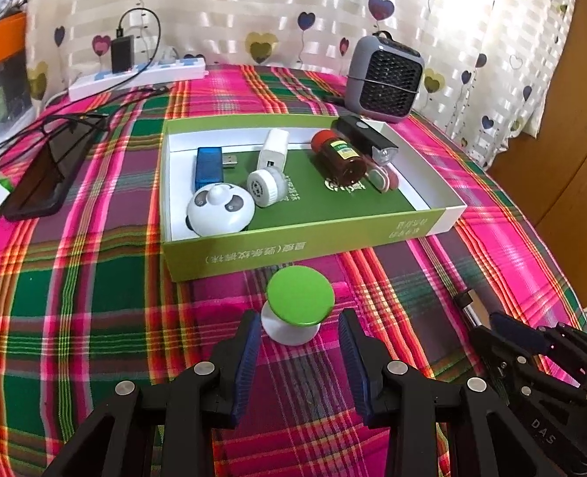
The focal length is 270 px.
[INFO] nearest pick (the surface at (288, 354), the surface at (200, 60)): the surface at (288, 354)
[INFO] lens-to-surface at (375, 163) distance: 24.0 centimeters
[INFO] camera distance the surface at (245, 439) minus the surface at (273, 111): -22.6 centimeters
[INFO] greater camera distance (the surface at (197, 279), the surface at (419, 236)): the surface at (419, 236)
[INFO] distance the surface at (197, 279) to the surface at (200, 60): 43.6 centimeters
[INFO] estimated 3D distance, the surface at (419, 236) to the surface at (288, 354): 14.9 centimeters
